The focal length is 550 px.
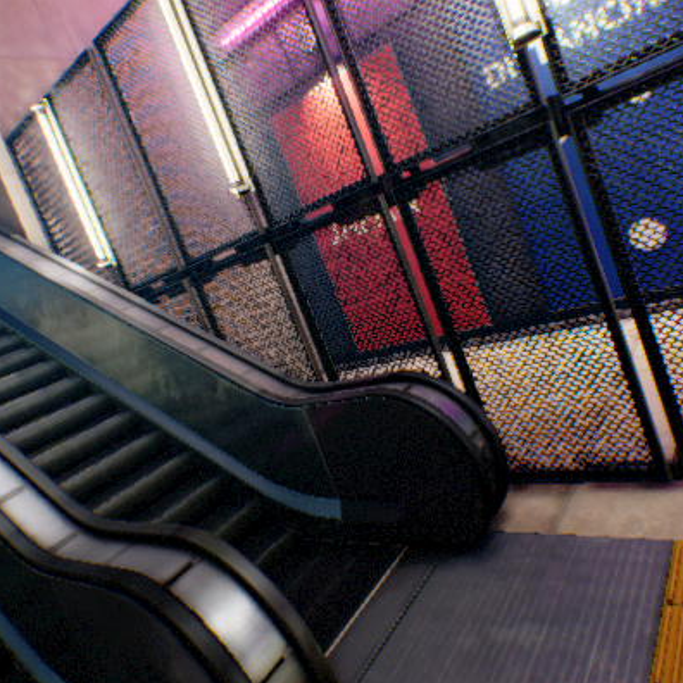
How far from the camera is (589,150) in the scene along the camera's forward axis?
3130mm

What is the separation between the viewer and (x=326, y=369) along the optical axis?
495cm

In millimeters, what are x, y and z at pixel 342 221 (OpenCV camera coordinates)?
(8, -988, 4408)

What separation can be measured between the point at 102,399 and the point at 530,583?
4.46 m

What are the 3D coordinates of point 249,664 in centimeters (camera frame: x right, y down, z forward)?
(-35, 122, 221)

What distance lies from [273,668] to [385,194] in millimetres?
3070

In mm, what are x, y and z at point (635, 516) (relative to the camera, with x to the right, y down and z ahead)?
(1803, 1055, 3477)

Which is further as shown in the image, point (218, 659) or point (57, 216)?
point (57, 216)

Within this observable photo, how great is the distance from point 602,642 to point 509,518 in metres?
1.24

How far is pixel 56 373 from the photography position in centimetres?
619

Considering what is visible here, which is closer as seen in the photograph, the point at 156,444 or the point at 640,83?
the point at 640,83

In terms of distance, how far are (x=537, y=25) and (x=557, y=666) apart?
3308mm

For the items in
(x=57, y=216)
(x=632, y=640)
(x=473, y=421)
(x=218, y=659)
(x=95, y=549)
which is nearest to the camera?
(x=218, y=659)

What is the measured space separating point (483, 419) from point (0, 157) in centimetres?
662

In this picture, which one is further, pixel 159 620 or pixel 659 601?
pixel 659 601

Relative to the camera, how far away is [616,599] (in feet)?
9.65

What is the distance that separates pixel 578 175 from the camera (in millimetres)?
6737

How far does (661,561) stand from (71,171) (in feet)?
21.1

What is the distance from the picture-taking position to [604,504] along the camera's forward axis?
3699mm

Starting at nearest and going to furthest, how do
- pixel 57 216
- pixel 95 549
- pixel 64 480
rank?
pixel 95 549
pixel 64 480
pixel 57 216

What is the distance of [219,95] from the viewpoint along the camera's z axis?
14.9 feet

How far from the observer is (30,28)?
7.23 m

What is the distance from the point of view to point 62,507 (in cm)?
328
